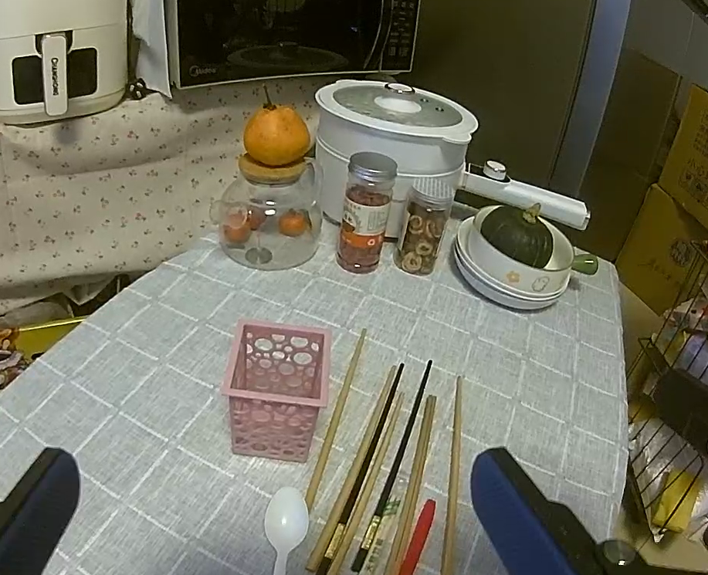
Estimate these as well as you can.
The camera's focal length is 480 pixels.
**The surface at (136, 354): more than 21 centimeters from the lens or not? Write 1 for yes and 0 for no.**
1

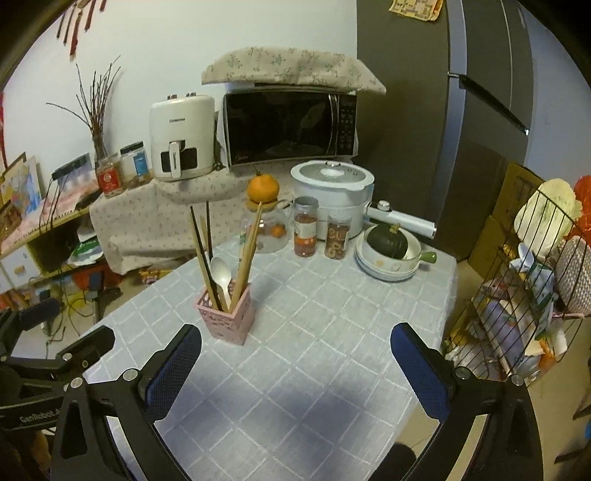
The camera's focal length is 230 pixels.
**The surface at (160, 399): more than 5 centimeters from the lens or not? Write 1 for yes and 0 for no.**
1

